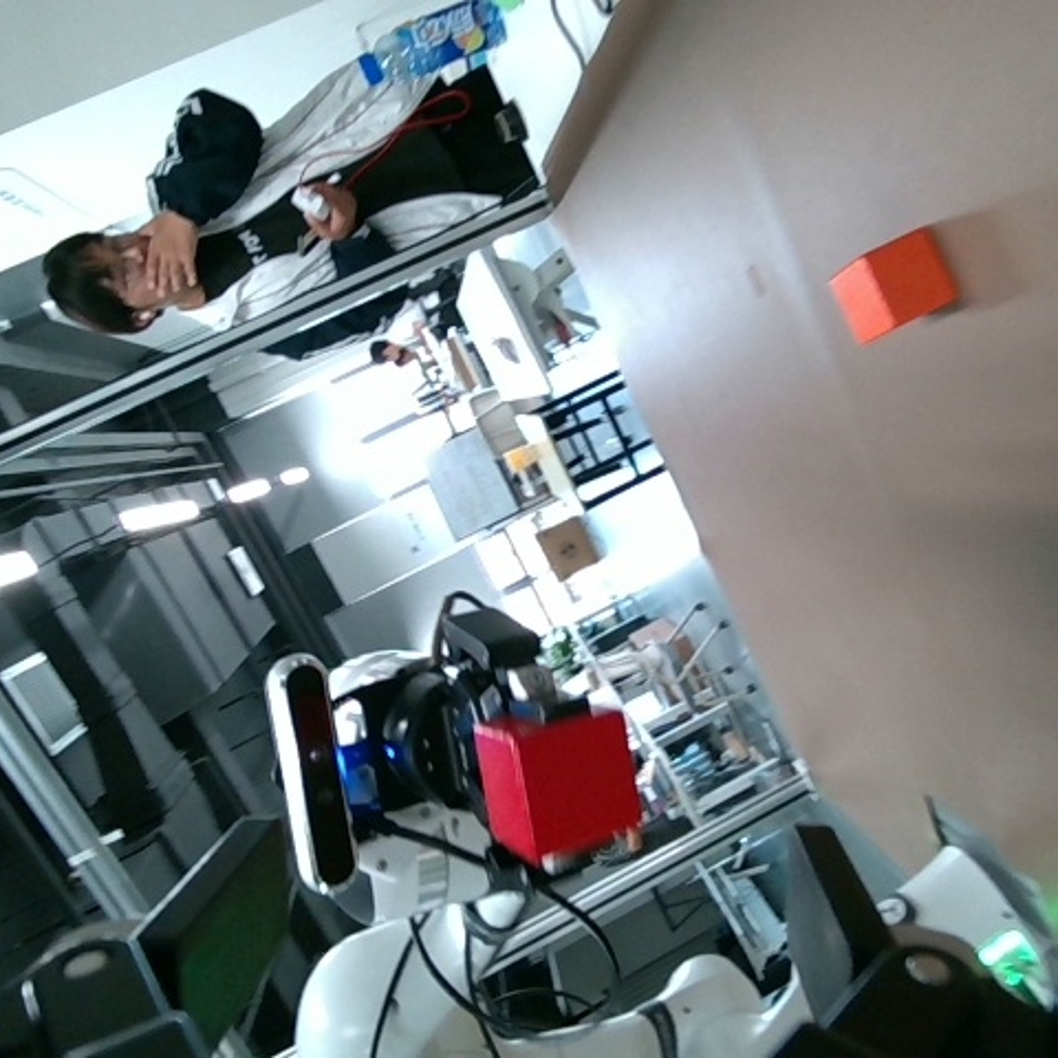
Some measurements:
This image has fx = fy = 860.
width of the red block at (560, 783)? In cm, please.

About 5.8 centimeters.

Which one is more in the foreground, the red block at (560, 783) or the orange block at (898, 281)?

The red block.

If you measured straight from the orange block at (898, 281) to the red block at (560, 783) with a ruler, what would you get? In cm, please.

About 38.4 centimeters.

